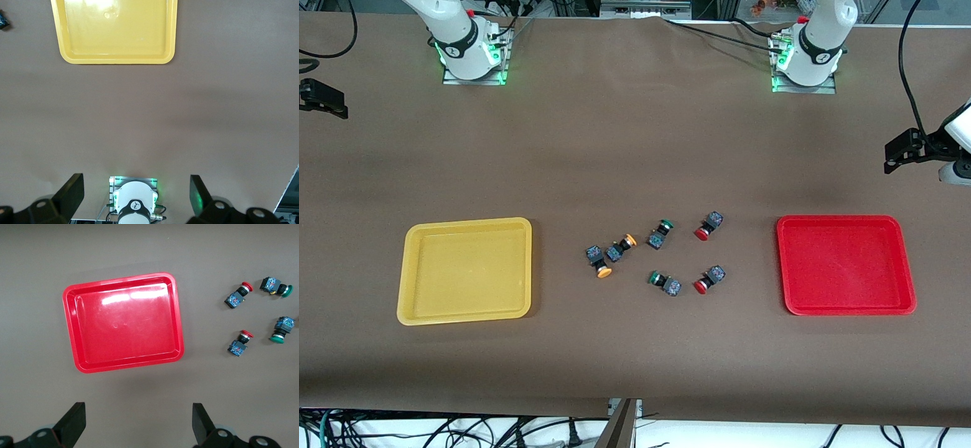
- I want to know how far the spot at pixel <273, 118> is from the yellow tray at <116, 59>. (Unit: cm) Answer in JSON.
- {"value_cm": 59.1}
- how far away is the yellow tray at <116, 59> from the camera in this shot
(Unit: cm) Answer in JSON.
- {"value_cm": 53.7}
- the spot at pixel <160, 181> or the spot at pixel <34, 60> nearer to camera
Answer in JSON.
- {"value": "spot at pixel <34, 60>"}
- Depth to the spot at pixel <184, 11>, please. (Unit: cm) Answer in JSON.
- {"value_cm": 51.2}
